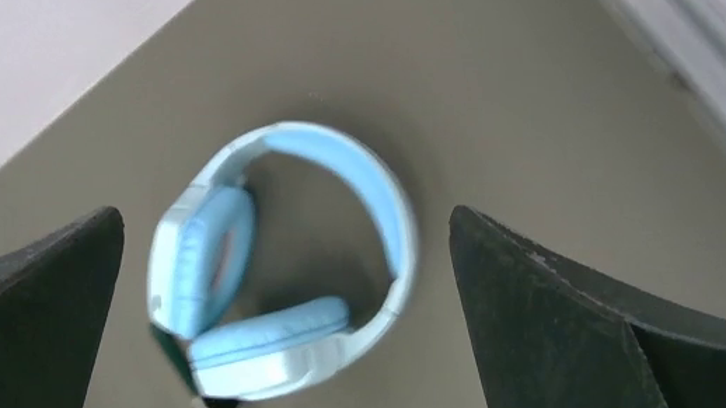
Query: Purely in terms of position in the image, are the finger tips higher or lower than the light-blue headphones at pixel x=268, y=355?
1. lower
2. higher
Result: 2.
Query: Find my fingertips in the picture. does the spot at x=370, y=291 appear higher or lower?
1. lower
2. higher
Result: 1.
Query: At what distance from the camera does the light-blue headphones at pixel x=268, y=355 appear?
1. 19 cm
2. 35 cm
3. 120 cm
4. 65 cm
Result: 2.
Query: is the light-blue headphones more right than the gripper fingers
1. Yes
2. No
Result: 2.
